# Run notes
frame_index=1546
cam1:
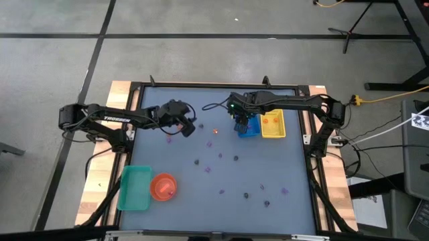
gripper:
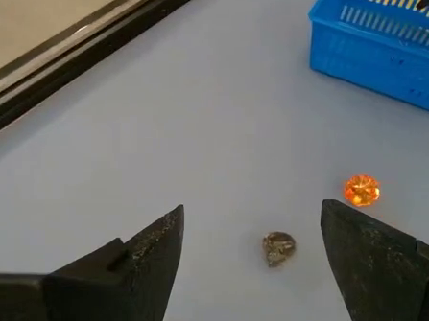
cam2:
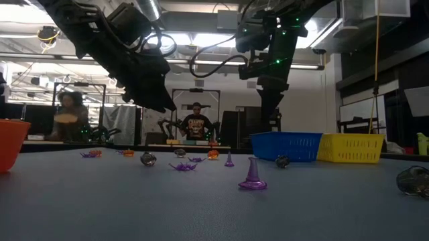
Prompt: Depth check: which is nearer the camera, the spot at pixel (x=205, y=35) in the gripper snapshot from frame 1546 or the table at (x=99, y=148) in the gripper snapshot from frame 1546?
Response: table at (x=99, y=148) in the gripper snapshot from frame 1546

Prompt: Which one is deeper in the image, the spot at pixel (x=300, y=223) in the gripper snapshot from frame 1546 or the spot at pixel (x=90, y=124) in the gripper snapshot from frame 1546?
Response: spot at pixel (x=90, y=124) in the gripper snapshot from frame 1546

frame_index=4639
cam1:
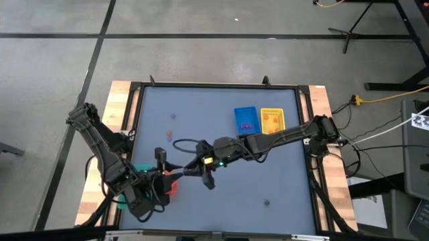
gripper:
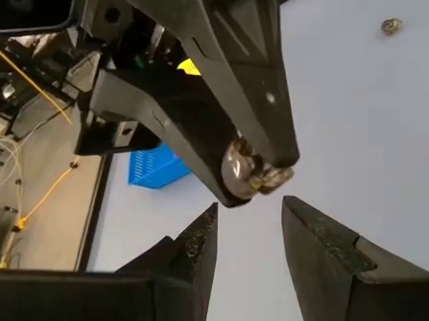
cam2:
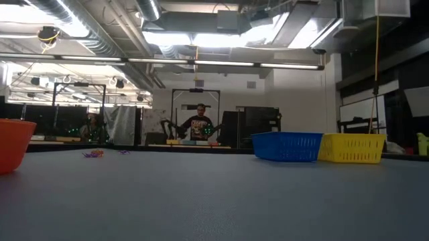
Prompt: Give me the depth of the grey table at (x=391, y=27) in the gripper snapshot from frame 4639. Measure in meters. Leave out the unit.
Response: 0.416

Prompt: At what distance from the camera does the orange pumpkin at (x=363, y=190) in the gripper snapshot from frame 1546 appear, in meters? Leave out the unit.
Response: 0.218

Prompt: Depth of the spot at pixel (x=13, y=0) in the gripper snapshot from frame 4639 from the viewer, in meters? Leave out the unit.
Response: 0.111

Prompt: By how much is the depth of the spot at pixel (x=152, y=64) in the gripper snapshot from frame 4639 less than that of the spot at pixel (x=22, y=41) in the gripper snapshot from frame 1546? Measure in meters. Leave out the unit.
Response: 1.472

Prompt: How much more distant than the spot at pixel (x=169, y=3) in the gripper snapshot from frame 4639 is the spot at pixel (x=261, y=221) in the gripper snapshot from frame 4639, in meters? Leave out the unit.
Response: 0.318

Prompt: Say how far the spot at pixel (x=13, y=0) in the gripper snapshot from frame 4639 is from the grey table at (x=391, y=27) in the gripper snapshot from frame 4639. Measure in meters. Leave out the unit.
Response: 0.455

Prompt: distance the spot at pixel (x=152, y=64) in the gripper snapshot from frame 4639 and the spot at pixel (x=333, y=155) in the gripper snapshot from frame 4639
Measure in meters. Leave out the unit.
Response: 0.314

